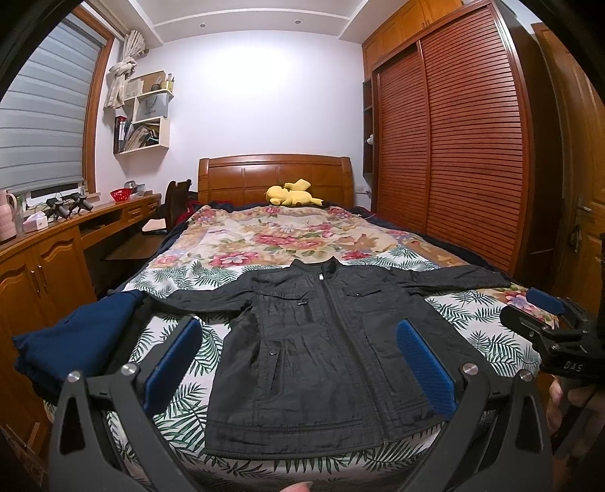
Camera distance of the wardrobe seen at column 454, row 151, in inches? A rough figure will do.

~37 in

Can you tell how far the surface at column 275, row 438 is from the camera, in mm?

~229 mm

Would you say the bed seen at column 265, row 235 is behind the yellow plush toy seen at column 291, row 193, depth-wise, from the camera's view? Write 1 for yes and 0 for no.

0

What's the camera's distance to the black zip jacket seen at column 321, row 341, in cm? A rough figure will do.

~44 cm

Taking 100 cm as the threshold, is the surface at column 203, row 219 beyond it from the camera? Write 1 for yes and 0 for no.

1

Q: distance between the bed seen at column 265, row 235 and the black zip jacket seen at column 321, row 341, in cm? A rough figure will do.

~94 cm

